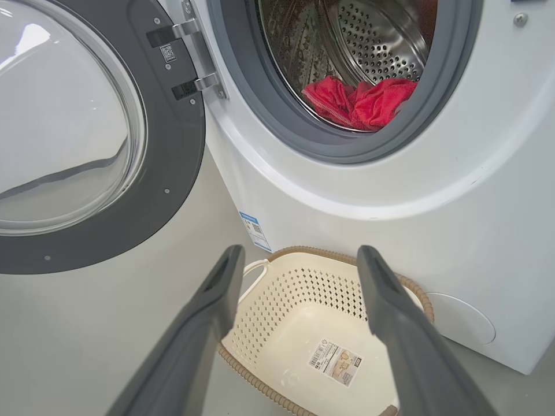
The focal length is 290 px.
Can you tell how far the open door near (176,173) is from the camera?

Around 47.0 centimeters

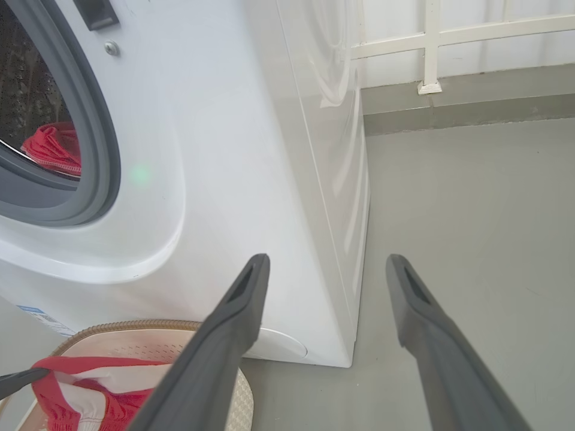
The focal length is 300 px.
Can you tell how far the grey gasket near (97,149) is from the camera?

Around 24.6 centimeters

